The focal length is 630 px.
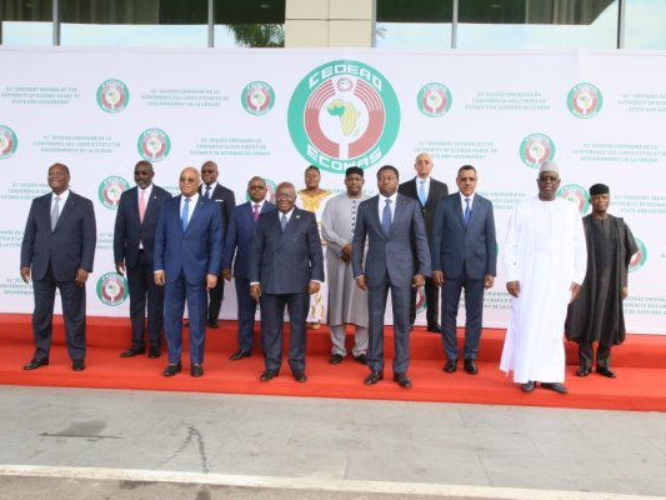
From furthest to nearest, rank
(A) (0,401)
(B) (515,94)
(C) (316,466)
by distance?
1. (B) (515,94)
2. (A) (0,401)
3. (C) (316,466)

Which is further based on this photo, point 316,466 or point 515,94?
point 515,94

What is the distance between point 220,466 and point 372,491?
35.5 inches

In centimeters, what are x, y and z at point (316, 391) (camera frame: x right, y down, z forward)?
(-13, 115, 507)

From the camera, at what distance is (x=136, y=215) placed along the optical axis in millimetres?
5788

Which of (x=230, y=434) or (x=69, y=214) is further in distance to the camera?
(x=69, y=214)

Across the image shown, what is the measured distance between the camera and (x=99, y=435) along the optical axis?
13.3 feet

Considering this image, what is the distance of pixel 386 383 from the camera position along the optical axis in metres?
5.15

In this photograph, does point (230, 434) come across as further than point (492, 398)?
No

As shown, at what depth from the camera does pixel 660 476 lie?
359cm

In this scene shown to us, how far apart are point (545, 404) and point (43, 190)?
17.8 feet

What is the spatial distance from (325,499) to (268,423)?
1.26 meters

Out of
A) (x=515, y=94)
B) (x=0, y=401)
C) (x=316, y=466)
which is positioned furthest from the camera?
(x=515, y=94)

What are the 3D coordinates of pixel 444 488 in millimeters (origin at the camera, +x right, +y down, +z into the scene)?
(594, 1272, 3347)

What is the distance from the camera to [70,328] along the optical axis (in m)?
5.39

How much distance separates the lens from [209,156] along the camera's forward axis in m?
6.60

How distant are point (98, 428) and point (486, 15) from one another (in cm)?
651

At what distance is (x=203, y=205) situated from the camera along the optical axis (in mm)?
5276

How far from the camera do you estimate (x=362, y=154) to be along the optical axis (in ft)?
21.4

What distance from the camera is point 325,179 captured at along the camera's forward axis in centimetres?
656

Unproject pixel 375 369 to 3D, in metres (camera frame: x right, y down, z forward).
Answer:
(0.35, 0.98, 5.13)

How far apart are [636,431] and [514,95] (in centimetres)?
344

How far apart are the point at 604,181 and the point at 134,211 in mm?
4579
